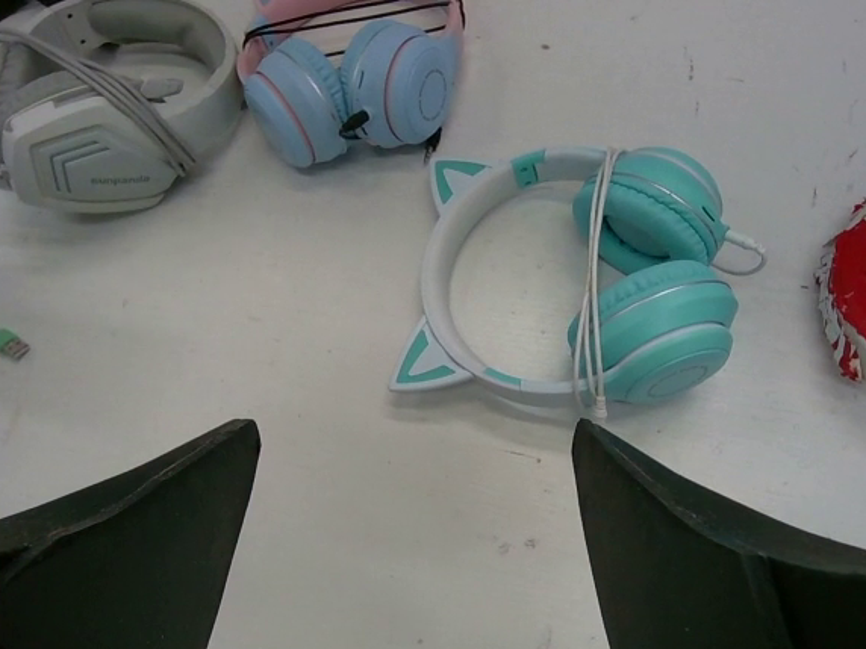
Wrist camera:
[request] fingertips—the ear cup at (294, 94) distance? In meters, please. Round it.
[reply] About 0.32m.
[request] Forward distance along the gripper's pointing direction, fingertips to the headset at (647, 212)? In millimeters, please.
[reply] About 186mm.
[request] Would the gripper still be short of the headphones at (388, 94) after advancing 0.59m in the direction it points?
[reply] No.
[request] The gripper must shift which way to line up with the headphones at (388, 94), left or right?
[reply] Left.
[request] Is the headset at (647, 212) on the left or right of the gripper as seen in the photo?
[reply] Right.
